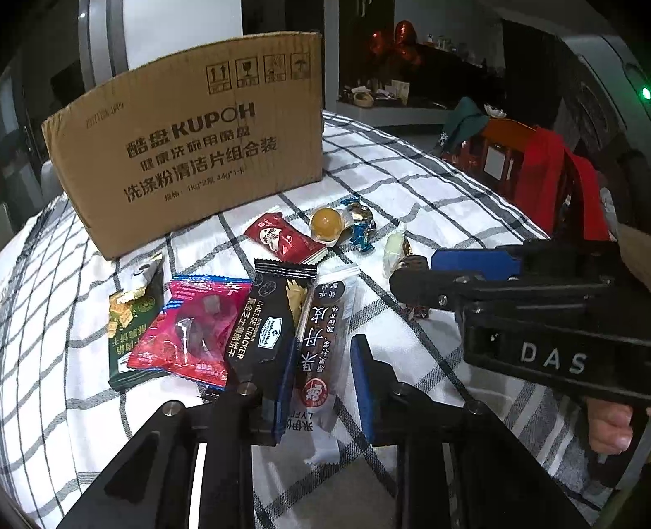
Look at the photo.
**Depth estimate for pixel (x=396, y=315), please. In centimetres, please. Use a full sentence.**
The distance from the camera to pixel (x=396, y=315) is 14.6 cm.

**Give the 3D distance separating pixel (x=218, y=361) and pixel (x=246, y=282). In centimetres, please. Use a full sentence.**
Measured in 3D, the distance from pixel (x=218, y=361) to pixel (x=246, y=282) is 6.0 cm.

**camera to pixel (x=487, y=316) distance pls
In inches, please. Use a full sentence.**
From where the picture was taken, pixel (x=487, y=316) is about 2.2 in away.

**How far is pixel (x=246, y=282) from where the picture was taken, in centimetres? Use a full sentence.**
In camera coordinates, pixel (x=246, y=282) has a depth of 15.4 cm.

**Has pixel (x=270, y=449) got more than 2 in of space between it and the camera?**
Yes.

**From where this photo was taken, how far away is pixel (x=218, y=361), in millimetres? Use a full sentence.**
The depth of pixel (x=218, y=361) is 105 mm.

